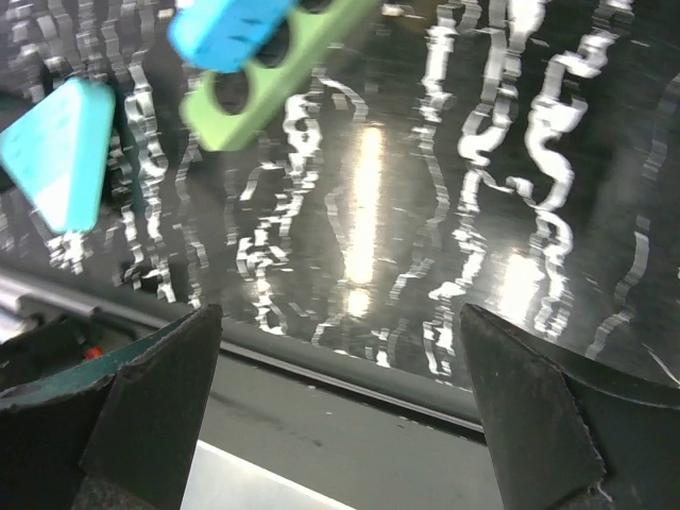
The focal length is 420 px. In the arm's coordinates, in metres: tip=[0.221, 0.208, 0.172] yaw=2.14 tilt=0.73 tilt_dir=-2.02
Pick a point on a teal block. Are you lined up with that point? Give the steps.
Teal block: at (55, 149)
Going straight down, the gripper lands at: (439, 231)
Offset right in the picture ≈ -0.335 m
Offset up in the picture ≈ 0.058 m
Picture right, in the arm's axes = (cos(yaw), sin(yaw)) = (cos(2.14), sin(2.14)) = (-0.539, 0.842)
Picture up, in the arm's axes = (-sin(yaw), cos(yaw)) = (-0.842, -0.539)
Move = offset right · picture right + offset up · picture up = -0.335 · (-0.539, 0.842) + 0.058 · (-0.842, -0.539) = (0.132, -0.313) m
Goal = tip + move = (0.221, 0.208) + (0.132, -0.313) = (0.353, -0.105) m
Distance to move = √(0.132² + (-0.313)²) = 0.340 m
Lined up (within 0.02 m)? 0.340 ≥ 0.02, so no
